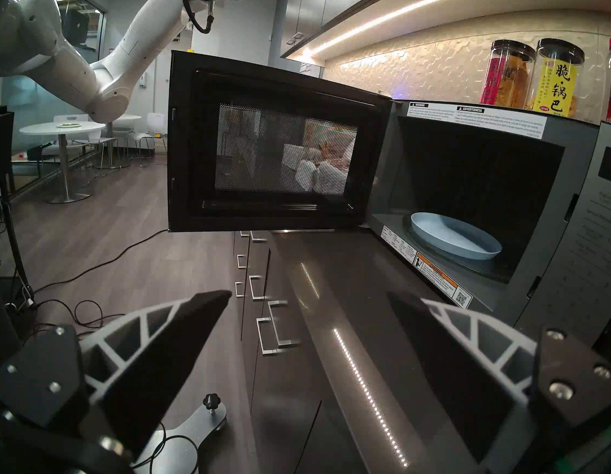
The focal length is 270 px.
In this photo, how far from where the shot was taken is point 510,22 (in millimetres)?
555

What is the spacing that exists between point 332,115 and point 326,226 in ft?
0.76

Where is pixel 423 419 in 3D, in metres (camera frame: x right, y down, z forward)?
(0.114, 0.177, 0.233)

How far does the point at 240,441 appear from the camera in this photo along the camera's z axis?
0.89 m

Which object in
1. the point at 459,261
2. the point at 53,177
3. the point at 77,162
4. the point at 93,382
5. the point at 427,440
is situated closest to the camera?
the point at 93,382

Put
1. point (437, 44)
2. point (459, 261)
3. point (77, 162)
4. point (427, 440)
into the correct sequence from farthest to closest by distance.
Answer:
point (77, 162)
point (437, 44)
point (459, 261)
point (427, 440)

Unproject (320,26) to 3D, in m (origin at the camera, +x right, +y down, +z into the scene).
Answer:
(0.063, -0.893, 1.006)

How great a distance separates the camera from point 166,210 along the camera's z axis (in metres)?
2.54

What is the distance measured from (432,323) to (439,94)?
3.377 feet

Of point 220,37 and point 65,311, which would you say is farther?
point 220,37

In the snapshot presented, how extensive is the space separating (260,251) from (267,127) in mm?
330

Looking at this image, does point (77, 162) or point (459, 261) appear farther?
point (77, 162)

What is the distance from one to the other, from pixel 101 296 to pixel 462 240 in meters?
1.75

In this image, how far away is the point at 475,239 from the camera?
519 millimetres

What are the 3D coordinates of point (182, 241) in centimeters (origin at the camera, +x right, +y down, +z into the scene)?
(-98.7, 3.6, 208.5)

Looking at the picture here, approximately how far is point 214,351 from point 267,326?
811 millimetres

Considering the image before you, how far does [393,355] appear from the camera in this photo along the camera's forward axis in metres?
0.30

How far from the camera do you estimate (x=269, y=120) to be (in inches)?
17.90

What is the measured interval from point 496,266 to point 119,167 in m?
4.47

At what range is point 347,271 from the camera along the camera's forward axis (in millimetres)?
460

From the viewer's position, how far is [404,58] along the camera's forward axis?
1.02 metres

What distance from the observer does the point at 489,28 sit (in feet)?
2.05

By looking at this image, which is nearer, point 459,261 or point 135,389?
point 135,389
